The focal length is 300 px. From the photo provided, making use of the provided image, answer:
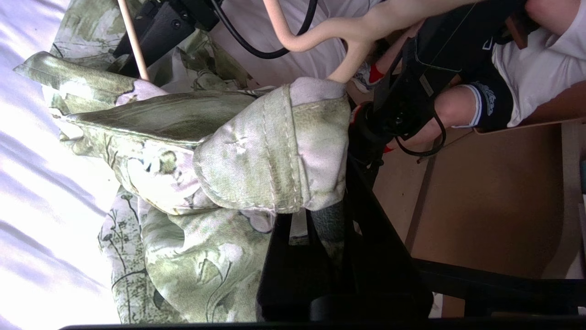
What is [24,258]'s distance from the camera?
0.934ft

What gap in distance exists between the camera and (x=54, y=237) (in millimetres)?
300

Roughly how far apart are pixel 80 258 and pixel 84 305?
0.05 metres

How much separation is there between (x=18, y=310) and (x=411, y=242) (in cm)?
133.1

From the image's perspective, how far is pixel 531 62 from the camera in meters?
0.96

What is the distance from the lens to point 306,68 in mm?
553

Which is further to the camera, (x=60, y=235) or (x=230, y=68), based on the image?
(x=230, y=68)

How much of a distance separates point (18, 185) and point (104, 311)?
0.507 feet

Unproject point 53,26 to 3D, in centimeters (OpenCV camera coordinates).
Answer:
(-27.0, -16.2, 33.4)

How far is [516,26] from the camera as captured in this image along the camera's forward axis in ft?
2.55

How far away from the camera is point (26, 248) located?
0.942 ft

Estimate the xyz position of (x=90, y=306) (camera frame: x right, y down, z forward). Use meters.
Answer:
(-0.207, 0.142, 0.303)

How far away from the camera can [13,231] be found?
0.28m

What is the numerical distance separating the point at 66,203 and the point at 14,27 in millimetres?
196

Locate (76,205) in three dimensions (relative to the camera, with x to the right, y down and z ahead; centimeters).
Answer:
(-23.0, 3.9, 31.5)

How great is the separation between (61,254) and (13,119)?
0.478 feet

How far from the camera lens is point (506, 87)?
38.86 inches

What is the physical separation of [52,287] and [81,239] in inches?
1.95

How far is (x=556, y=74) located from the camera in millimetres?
943
